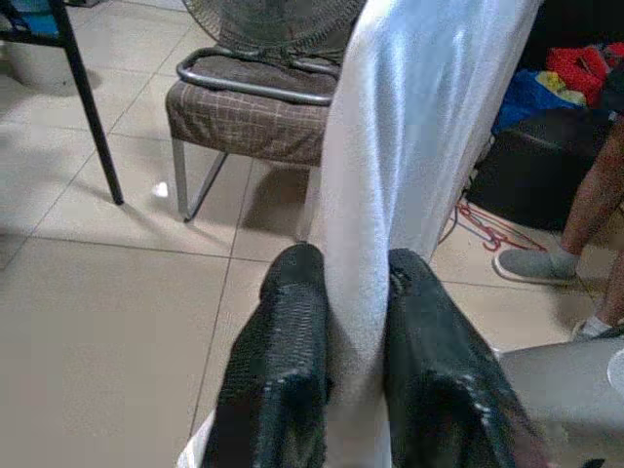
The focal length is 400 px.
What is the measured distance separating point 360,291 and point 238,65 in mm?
1143

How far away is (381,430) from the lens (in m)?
0.074

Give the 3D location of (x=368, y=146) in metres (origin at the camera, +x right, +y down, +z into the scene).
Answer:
(0.008, -0.014, 0.066)

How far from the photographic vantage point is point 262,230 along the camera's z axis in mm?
1242

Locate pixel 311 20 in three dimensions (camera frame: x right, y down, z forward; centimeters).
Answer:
(-1.6, -55.6, 104.5)

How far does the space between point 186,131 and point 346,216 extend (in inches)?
39.79

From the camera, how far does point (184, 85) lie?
3.167 ft

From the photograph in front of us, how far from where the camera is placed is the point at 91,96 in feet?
3.288

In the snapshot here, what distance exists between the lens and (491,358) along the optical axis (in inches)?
2.35

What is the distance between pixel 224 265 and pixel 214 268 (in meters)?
0.028

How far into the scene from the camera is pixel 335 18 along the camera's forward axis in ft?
3.461

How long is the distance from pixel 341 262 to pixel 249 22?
110.3 centimetres

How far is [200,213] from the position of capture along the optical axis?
125.7cm

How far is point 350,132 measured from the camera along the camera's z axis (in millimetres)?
66

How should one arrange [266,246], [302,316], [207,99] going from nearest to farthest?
[302,316] → [207,99] → [266,246]

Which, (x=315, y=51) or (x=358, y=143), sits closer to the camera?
(x=358, y=143)

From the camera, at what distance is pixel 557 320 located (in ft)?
3.855

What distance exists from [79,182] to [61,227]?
0.204 metres

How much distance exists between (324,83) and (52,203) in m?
0.893

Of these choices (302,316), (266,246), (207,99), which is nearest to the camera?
(302,316)

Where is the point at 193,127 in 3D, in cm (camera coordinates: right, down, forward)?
(-30.7, -25.9, 98.2)

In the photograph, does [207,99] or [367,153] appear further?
[207,99]

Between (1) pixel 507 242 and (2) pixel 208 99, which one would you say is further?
(1) pixel 507 242
